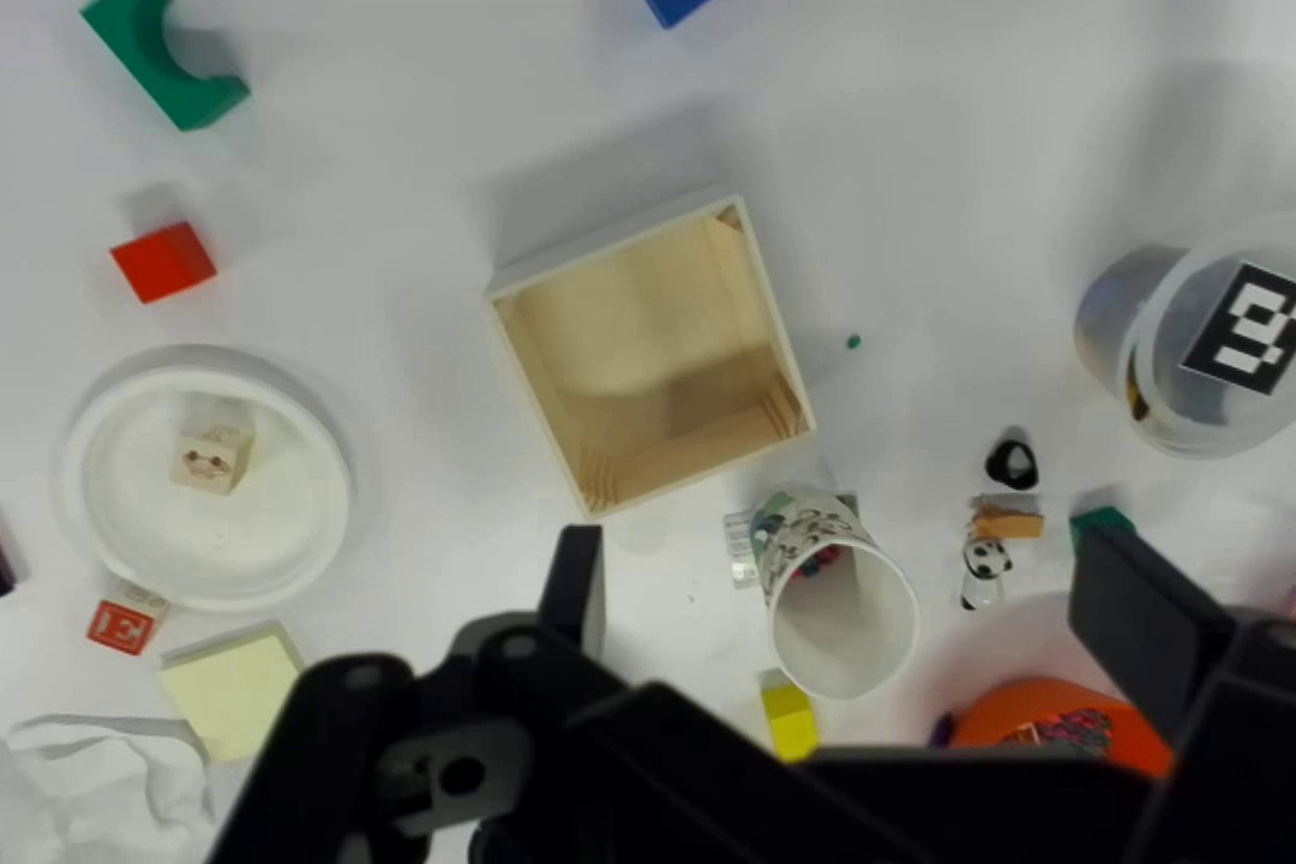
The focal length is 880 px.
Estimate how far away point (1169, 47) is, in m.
0.46
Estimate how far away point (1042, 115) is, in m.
0.47
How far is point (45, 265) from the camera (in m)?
0.46
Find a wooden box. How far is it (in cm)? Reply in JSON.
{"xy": [648, 347], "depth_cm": 49.5}
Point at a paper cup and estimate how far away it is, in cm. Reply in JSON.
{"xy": [847, 612], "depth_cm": 50.9}
